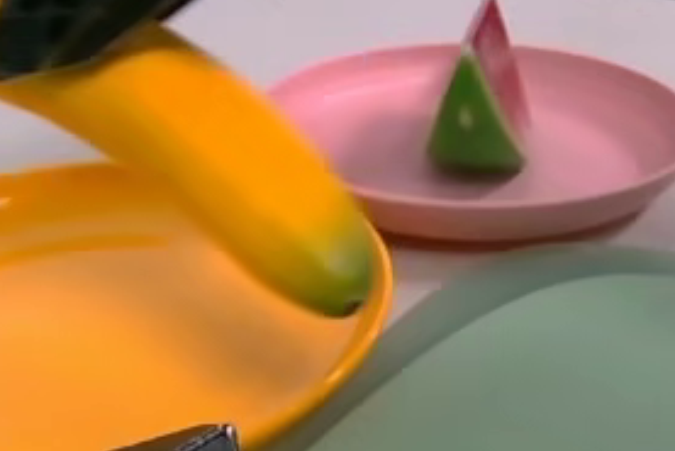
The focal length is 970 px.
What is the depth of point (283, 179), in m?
0.248
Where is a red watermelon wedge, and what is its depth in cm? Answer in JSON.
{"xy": [476, 103], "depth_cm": 39.3}
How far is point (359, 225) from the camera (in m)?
0.261
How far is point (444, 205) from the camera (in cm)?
35.1
